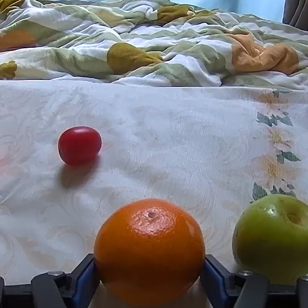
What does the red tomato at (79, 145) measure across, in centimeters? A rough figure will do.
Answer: 3 centimeters
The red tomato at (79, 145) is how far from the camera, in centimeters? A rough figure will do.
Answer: 21 centimeters
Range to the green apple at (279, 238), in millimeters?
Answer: 128 millimeters
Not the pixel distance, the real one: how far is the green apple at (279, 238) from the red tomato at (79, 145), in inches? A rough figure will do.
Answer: 6 inches
